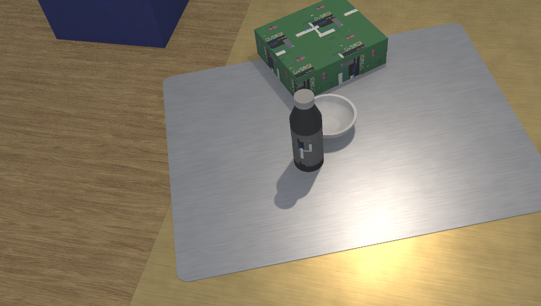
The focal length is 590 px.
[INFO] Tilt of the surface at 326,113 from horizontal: 30°
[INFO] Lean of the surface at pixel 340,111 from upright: 51°
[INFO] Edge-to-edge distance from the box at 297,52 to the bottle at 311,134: 10.6 cm
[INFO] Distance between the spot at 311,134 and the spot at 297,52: 22.5 cm
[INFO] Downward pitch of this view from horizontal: 51°
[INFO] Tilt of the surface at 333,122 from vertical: 90°
